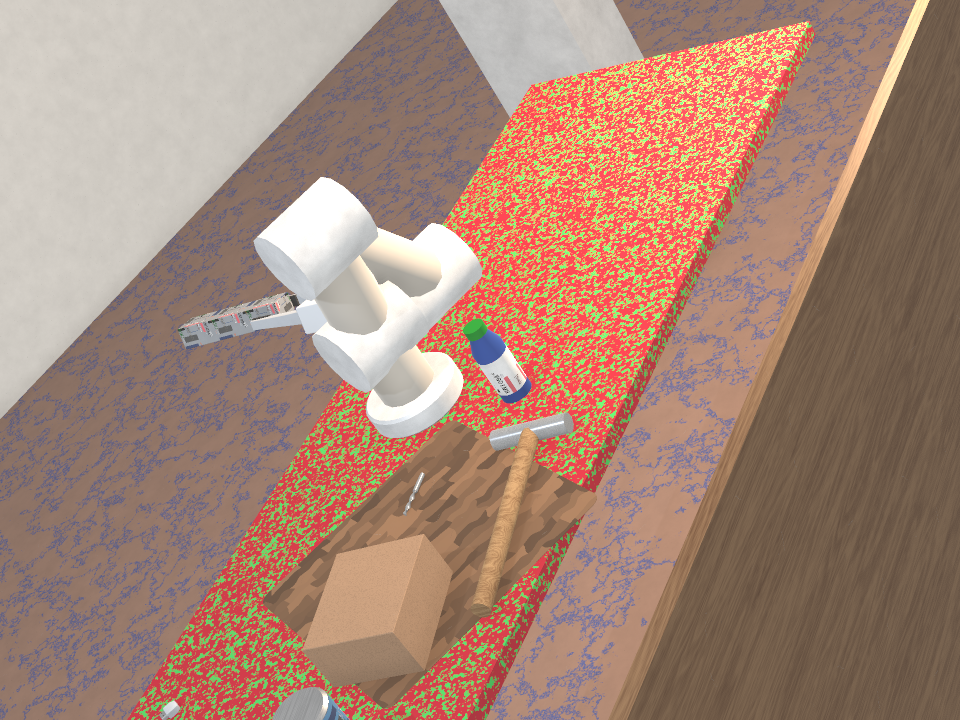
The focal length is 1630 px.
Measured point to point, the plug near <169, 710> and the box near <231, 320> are 2.3 ft apart.
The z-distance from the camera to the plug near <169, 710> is 6.8 ft.
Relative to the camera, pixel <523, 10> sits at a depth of 11.1 ft.
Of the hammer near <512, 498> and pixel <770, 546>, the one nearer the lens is pixel <770, 546>.
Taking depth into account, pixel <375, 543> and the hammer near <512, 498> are 0.7 ft apart.
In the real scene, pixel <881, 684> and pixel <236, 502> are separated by 7.8 ft, point to point.
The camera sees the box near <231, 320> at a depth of 8.3 ft.
